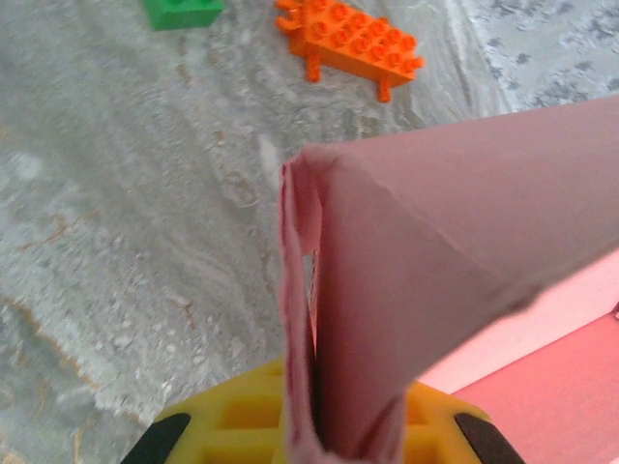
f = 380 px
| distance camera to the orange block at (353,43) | 23.4 centimetres. |
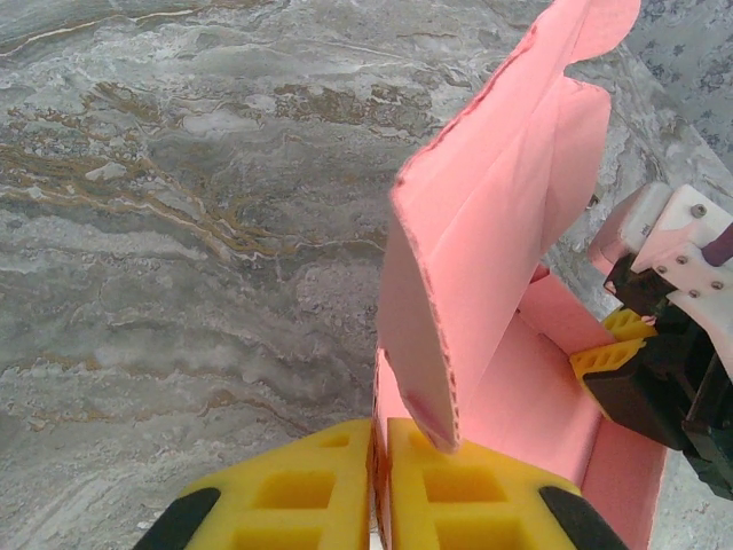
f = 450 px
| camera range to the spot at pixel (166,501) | 16.6 centimetres. |
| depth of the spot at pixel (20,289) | 17.1 centimetres. |
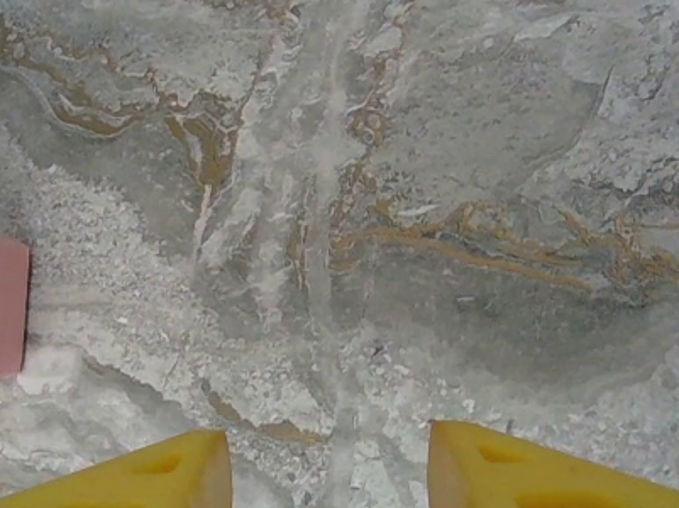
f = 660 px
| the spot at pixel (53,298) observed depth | 20.8 centimetres. |
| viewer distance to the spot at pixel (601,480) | 7.5 centimetres. |
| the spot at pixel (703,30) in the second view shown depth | 51.6 centimetres. |
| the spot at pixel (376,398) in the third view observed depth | 17.4 centimetres. |
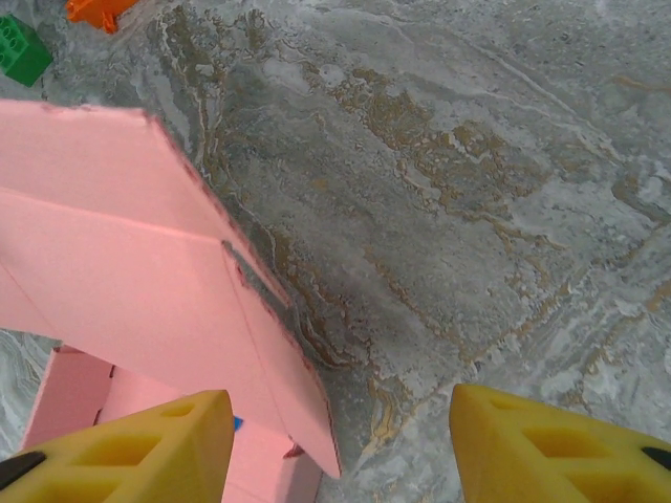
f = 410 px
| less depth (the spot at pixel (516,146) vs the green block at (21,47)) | The spot at pixel (516,146). |
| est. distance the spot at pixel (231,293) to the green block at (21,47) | 34.1 centimetres. |
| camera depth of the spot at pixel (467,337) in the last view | 18.7 centimetres. |
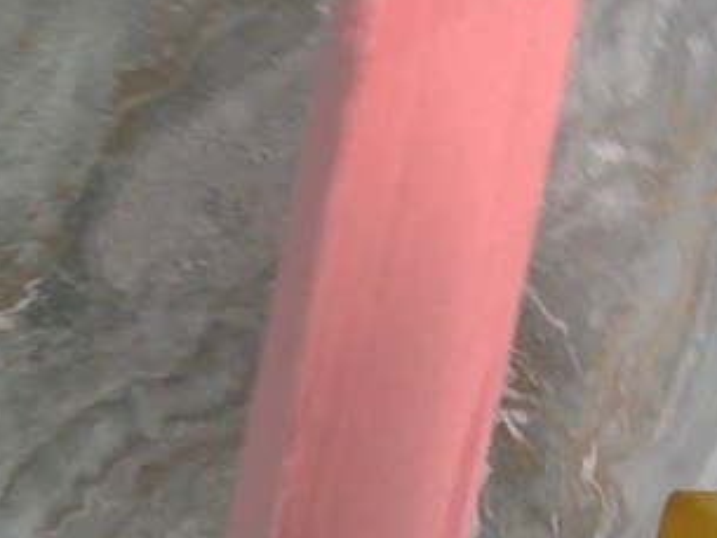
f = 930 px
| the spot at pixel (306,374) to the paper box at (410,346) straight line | 1.9 centimetres. |
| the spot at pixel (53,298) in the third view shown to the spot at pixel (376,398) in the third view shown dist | 10.8 centimetres. |
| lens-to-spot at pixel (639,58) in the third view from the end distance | 16.4 centimetres. |
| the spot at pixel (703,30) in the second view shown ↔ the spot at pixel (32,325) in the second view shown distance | 69.0 centimetres. |
